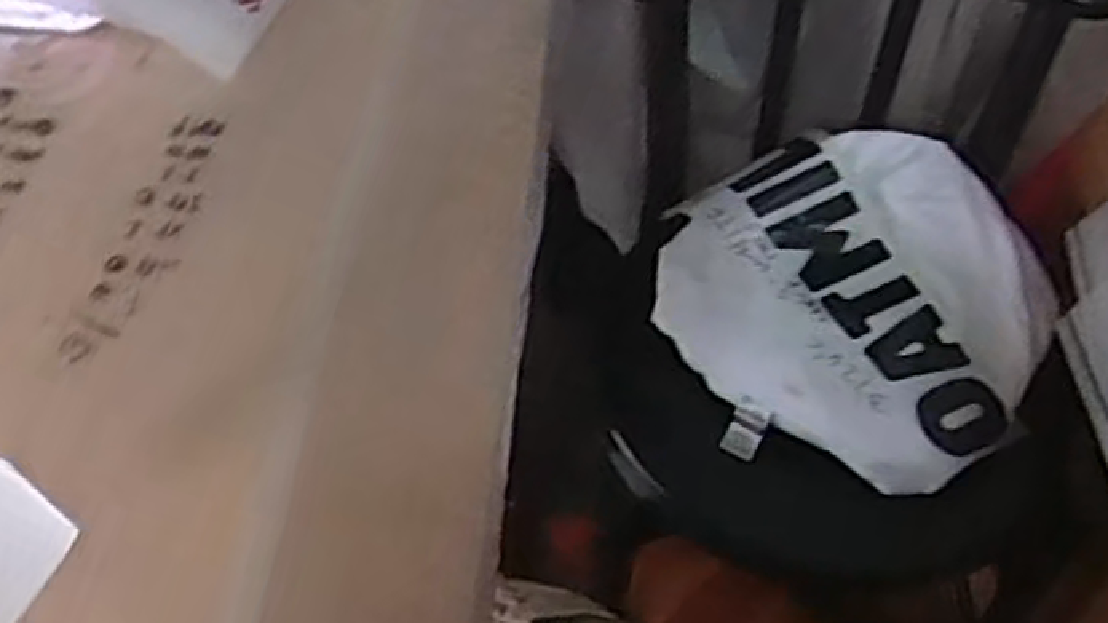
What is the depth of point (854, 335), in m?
0.815
